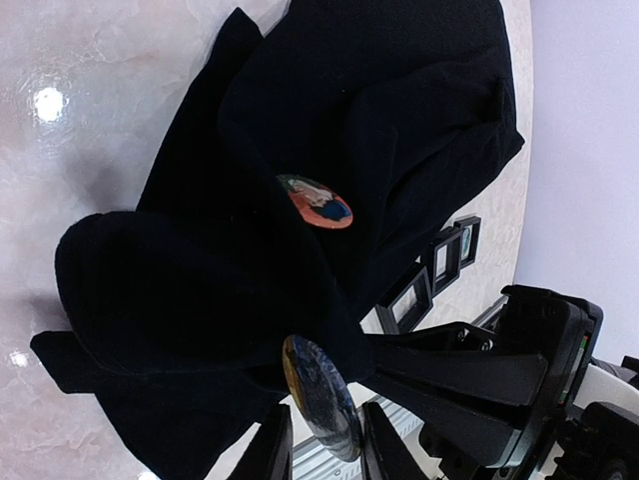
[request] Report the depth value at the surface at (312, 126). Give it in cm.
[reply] About 23.8 cm.
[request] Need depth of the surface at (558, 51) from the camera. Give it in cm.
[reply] About 55.4 cm.
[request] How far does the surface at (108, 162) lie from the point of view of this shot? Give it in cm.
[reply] About 16.6 cm.
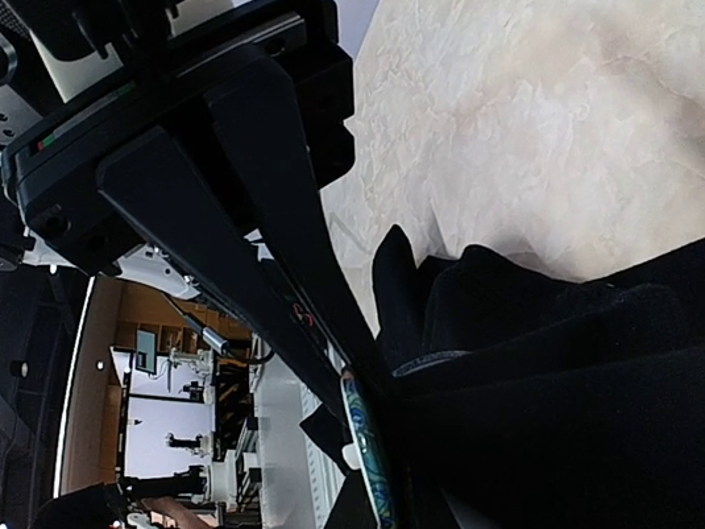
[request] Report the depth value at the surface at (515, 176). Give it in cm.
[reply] About 20.8 cm.
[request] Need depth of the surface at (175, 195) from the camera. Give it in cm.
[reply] About 8.9 cm.
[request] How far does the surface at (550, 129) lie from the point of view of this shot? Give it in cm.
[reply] About 18.5 cm.
